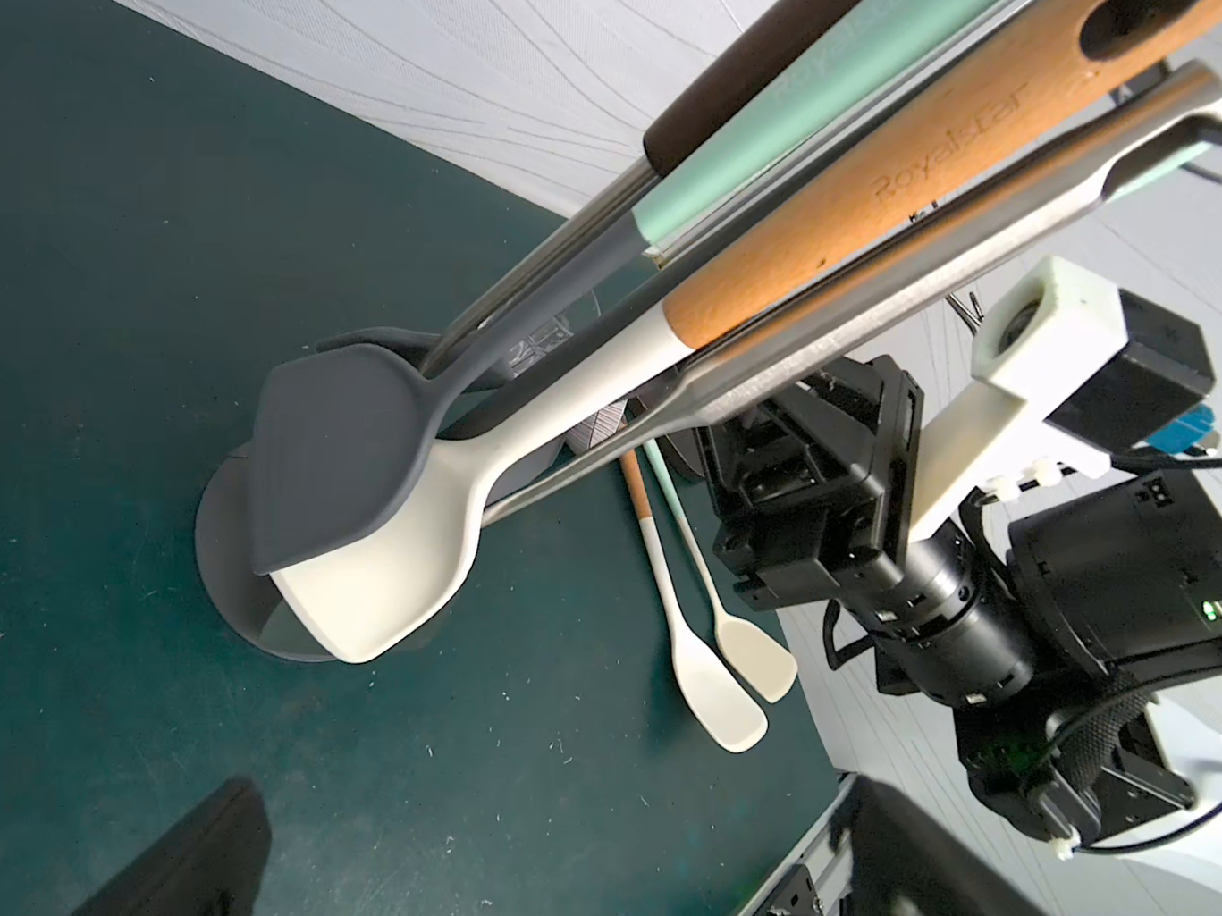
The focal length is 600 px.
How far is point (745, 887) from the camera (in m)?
0.546
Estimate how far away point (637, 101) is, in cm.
62.3
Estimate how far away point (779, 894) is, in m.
0.559
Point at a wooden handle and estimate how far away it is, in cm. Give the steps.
Location: (1027, 77)
Edge pixels: (936, 81), (991, 167)
Size in the image = sqrt((991 - 936)^2 + (167 - 81)^2) = 102 px
Real size ≈ 2.1 cm
Distance = focal length * real size / size in the image = 600 * 2.1 / 102 = 12.4 cm
